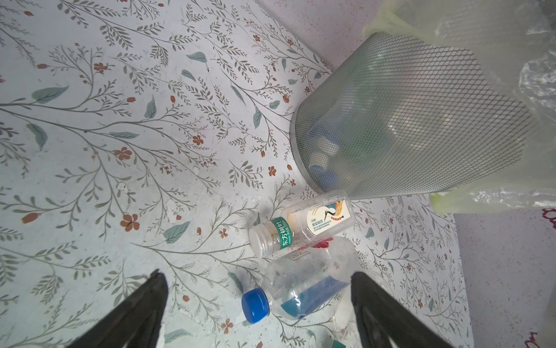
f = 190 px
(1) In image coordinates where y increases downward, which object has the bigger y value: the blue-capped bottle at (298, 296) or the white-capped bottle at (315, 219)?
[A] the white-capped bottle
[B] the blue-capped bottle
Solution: [B] the blue-capped bottle
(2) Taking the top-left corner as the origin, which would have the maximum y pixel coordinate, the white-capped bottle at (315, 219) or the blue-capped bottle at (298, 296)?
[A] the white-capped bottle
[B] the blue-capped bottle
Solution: [B] the blue-capped bottle
